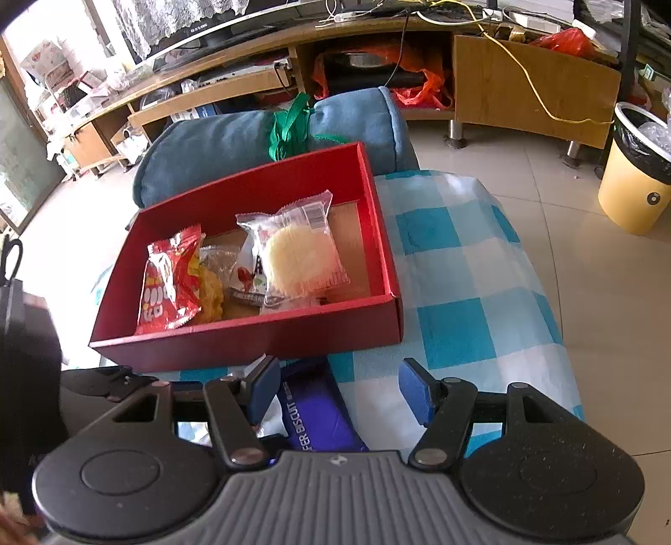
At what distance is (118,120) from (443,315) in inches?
65.47

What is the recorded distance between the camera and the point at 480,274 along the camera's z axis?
0.850ft

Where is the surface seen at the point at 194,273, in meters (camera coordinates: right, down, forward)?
(-0.131, -0.016, 0.265)

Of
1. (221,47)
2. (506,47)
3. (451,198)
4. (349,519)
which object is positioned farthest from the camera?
(221,47)

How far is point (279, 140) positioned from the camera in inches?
13.04

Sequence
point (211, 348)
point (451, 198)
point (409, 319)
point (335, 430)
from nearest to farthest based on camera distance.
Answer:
point (335, 430) → point (211, 348) → point (409, 319) → point (451, 198)

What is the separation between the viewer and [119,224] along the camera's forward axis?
3.258ft

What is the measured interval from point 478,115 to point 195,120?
2.099 feet

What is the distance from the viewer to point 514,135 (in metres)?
0.81

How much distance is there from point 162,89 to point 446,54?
36.68 inches

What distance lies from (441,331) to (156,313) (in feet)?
0.82

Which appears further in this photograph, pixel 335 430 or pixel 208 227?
pixel 208 227

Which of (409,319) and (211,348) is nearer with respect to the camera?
(211,348)

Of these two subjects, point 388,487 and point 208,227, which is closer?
point 388,487

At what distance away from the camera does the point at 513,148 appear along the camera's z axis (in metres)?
0.78

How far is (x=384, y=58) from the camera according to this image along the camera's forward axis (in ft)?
2.16

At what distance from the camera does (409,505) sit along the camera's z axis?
0.04 m

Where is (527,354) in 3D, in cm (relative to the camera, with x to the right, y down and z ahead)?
(14.9, 4.9, 21.2)

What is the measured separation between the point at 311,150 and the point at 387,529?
14.80 inches

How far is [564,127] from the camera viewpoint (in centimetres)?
54.6

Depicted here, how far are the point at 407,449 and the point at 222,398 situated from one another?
163 millimetres

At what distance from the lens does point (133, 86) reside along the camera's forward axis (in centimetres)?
91.8

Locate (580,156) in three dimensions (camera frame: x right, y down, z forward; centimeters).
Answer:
(77.3, -43.3, 70.7)
